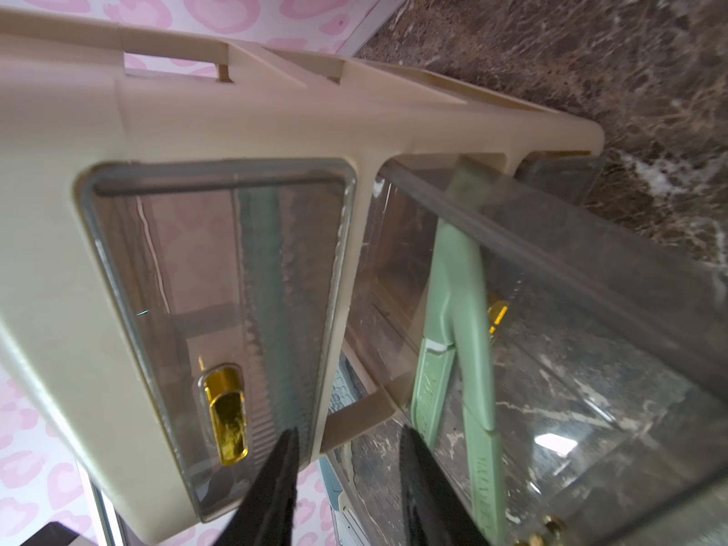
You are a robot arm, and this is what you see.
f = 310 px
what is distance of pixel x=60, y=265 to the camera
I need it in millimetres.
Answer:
63 millimetres
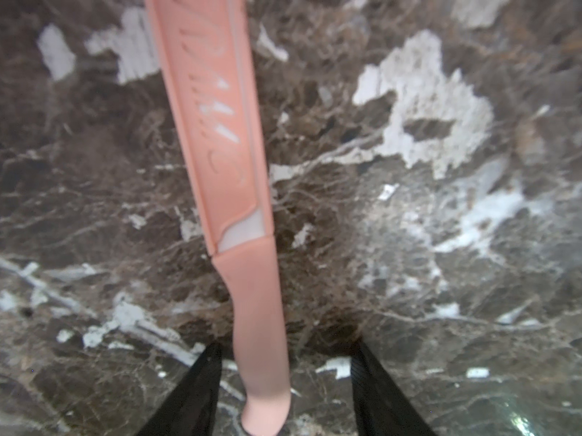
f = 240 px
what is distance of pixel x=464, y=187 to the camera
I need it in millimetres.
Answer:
69 millimetres
